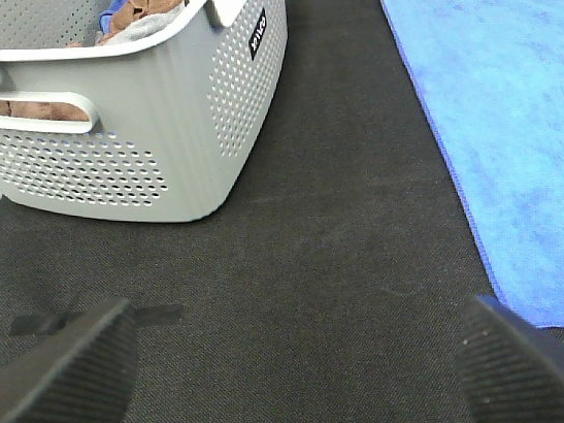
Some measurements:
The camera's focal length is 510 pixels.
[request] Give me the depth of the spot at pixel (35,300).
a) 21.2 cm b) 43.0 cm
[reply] b)
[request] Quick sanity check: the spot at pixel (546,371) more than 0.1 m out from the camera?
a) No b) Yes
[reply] a)
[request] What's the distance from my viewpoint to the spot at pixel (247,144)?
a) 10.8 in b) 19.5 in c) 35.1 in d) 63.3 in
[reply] b)
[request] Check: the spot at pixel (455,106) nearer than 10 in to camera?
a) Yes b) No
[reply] b)
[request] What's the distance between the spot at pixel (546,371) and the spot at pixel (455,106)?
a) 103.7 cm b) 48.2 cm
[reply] b)
